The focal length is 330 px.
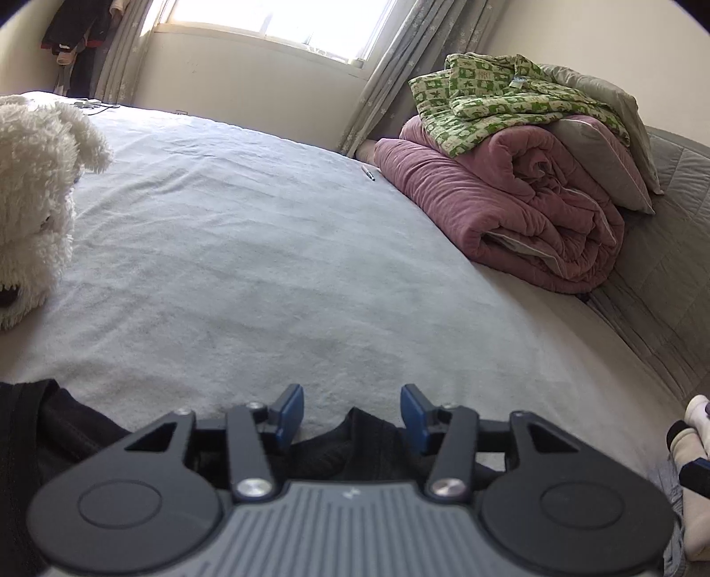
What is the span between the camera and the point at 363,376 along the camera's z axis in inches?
8.08

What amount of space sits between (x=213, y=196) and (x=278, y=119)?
178.0 cm

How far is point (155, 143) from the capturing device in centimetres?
46.4

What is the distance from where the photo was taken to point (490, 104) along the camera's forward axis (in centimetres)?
54.2

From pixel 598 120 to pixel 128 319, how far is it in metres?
0.839

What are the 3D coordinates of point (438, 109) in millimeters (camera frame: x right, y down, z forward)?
(217, -503, 692)

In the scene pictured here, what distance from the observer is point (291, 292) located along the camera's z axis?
0.251 m

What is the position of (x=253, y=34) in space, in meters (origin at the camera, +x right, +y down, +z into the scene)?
(-0.606, -1.736, 1.457)

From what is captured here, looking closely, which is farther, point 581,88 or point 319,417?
point 581,88

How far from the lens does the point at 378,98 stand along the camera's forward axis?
65.57 inches

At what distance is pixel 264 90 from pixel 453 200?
1.714 m

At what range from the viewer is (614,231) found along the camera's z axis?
0.621m

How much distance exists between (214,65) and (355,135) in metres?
1.019

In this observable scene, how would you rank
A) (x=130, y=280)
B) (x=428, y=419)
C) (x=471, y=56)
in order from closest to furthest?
(x=428, y=419) < (x=130, y=280) < (x=471, y=56)

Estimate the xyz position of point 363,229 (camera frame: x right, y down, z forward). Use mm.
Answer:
(18, -117, 458)

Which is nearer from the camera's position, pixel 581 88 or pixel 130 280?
pixel 130 280

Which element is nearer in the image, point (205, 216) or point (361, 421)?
point (361, 421)

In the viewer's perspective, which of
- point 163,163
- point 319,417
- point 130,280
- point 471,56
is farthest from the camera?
point 471,56

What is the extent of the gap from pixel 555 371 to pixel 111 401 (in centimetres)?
39.9

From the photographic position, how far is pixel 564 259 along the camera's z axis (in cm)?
62.6

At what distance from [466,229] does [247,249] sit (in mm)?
398

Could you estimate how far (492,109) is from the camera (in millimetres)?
539

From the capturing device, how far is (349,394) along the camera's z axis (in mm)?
188
